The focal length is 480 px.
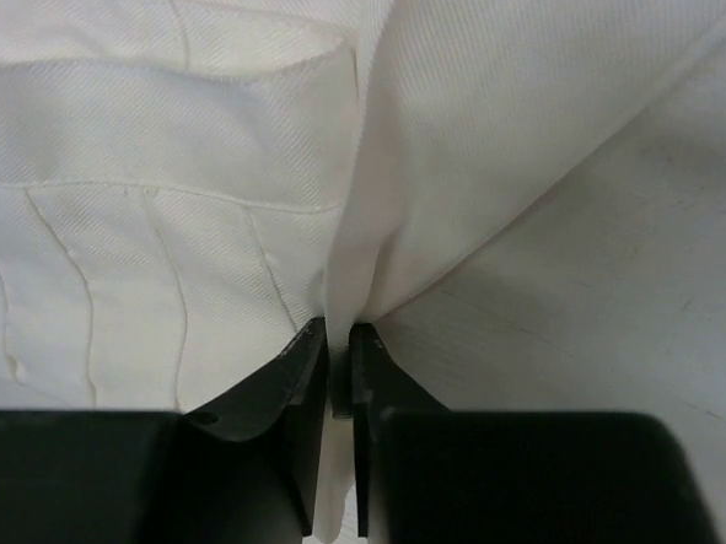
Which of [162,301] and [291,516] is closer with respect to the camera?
[291,516]

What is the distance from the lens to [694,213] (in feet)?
0.342

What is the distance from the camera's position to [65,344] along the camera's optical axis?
0.202 metres

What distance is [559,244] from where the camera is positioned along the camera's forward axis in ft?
0.386

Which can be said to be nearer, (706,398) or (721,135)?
(721,135)

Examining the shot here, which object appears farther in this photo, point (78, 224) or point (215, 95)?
point (78, 224)

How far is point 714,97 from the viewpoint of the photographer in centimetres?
9.6

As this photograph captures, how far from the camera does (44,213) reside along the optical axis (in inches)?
6.62

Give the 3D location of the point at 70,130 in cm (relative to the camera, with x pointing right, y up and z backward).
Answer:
(-9.4, 4.5, -15.4)

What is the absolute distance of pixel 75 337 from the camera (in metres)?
0.199

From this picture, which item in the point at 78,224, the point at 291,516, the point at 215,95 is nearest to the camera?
the point at 291,516

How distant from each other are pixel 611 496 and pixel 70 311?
213 millimetres

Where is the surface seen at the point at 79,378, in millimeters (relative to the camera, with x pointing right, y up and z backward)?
(-124, -47, -206)

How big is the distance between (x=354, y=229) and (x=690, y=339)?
8.8 centimetres

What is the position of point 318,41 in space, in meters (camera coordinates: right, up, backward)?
(-0.011, 0.057, -0.118)

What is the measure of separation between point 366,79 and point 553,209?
2.15 inches

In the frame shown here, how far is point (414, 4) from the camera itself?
10.6 centimetres

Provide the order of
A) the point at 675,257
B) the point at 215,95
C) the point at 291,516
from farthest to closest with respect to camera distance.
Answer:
the point at 215,95 → the point at 675,257 → the point at 291,516

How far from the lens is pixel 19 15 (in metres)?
0.145

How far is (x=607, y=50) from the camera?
9.9 centimetres

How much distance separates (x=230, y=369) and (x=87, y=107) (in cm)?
9.8

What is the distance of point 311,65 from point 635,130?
7.6cm
